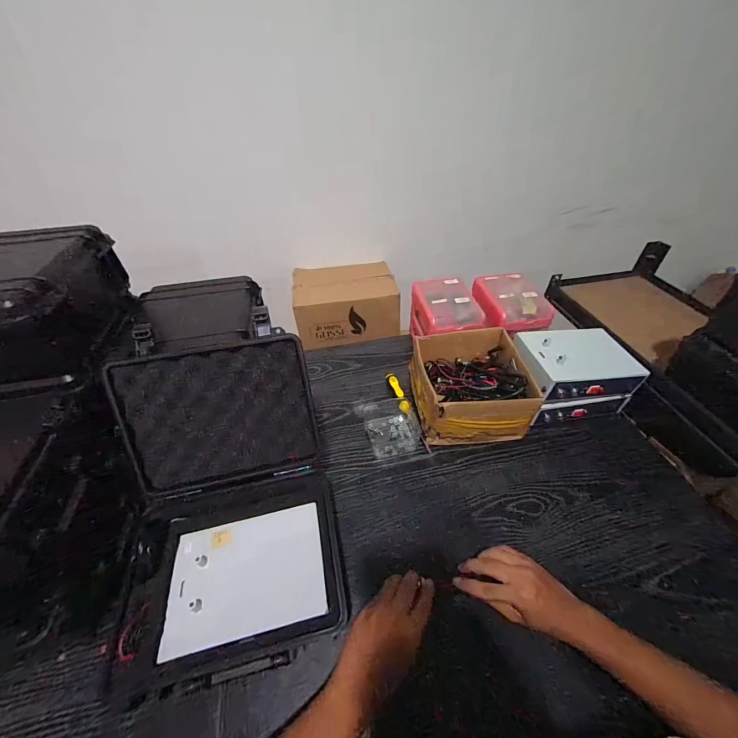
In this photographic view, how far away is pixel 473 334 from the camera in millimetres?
741

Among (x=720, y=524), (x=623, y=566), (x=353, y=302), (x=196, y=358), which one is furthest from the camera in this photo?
(x=353, y=302)

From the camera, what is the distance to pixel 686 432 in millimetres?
644

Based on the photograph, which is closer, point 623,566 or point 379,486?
point 379,486

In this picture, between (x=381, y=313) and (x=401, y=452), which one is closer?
(x=401, y=452)

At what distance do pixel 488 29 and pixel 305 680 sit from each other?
1335mm

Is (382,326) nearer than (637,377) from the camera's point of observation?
No

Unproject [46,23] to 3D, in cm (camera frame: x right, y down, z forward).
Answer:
(-51.4, -55.0, 50.8)

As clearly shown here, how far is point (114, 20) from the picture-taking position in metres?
0.562

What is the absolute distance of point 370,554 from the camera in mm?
526

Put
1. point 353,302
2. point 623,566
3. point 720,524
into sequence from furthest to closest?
point 353,302 → point 623,566 → point 720,524

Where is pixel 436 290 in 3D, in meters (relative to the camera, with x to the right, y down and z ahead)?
(0.168, -0.196, 0.793)

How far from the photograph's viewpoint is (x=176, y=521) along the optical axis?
18.92 inches

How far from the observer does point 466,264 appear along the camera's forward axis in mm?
1041

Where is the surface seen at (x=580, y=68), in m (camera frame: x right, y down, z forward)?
(0.455, -0.645, 0.686)

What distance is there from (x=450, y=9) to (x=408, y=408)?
99.0cm

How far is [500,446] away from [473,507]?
139mm

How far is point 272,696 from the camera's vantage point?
16.21 inches

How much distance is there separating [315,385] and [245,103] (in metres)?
0.646

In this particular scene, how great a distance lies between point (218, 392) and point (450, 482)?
0.442m

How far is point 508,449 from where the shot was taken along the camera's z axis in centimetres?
65.3

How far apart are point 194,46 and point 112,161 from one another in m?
0.279

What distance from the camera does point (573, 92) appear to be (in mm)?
715
